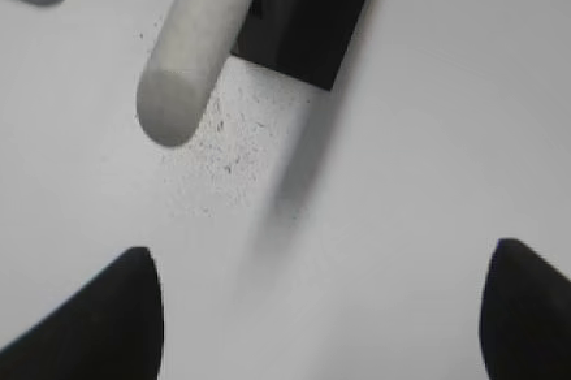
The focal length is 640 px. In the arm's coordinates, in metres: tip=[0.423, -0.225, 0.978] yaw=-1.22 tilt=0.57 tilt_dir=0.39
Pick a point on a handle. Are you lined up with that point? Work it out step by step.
Handle: pixel (210, 7)
Spot straight below the gripper: (329, 271)
Offset right in the image ≈ -0.031 m
Offset up in the image ≈ 0.074 m
Image right, in the arm's axes = (cos(yaw), sin(yaw)) = (cos(-1.22), sin(-1.22)) = (0.344, -0.939)
Image up, in the arm's axes = (-sin(yaw), cos(yaw)) = (0.939, 0.344)
Move = offset right × image right + offset up × image up = -0.031 × (0.344, -0.939) + 0.074 × (0.939, 0.344) = (0.059, 0.055) m
New position = tip + move = (0.423, -0.225) + (0.059, 0.055) = (0.482, -0.170) m
Distance to move = √(0.059² + 0.055²) = 0.081 m
Lined up (within 0.02 m)? 0.081 ≥ 0.02, so no
